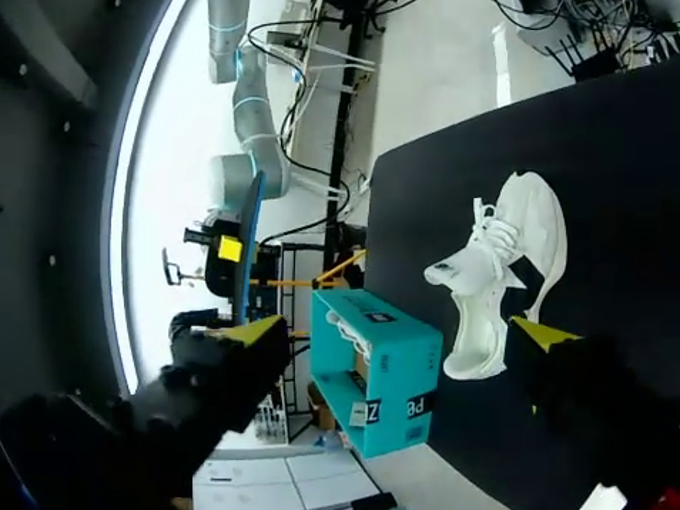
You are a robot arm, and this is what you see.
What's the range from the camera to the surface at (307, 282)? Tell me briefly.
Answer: The depth is 276.6 centimetres.
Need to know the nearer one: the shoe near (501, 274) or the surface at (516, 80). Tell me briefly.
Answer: Going with the shoe near (501, 274).
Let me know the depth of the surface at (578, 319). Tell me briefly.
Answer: The surface at (578, 319) sits about 28.4 centimetres away.
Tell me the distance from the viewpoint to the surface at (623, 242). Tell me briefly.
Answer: About 22.5 centimetres from the camera.
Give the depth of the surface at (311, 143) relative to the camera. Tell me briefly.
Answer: That's 337.7 centimetres.
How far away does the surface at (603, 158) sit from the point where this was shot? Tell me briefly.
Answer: 24.1 centimetres.
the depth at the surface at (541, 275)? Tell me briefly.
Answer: Approximately 30.9 centimetres.
